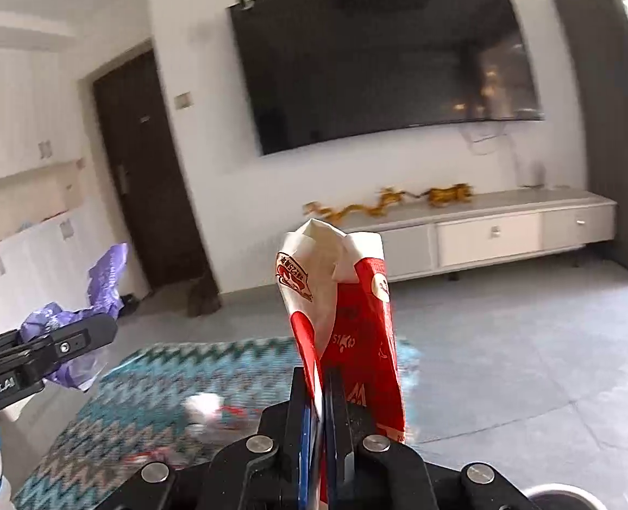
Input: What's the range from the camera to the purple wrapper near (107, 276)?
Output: 16.8 cm
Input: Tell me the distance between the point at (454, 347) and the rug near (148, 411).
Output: 107.9 cm
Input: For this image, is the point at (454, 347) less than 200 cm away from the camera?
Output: yes
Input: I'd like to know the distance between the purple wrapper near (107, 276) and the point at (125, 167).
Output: 280.9 cm
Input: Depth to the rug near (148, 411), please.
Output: 48.2 cm
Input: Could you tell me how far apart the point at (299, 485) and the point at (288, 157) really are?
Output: 174.4 cm
